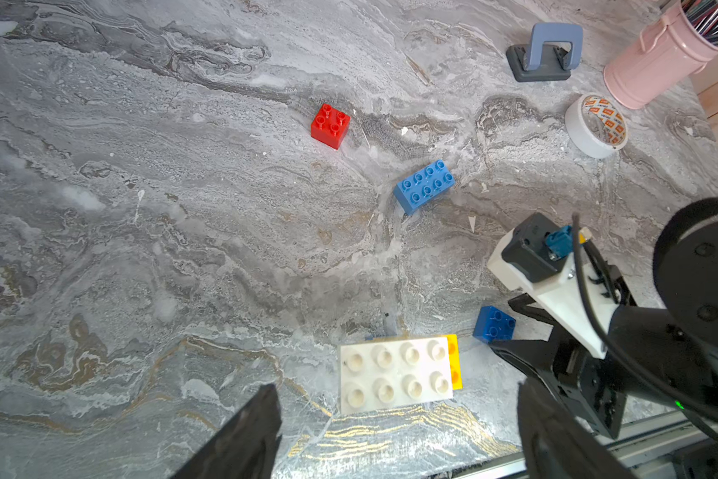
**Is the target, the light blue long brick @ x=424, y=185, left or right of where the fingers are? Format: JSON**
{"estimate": "right"}

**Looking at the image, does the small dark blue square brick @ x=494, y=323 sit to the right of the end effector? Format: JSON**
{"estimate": true}

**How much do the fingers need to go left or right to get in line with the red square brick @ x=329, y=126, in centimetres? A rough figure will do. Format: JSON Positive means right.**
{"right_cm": -7}

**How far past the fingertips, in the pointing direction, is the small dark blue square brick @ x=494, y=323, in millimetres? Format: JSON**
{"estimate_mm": 151}

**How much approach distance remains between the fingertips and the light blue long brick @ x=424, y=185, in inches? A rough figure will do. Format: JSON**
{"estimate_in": 9}

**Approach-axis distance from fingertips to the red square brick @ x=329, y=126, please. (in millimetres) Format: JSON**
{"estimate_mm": 251}

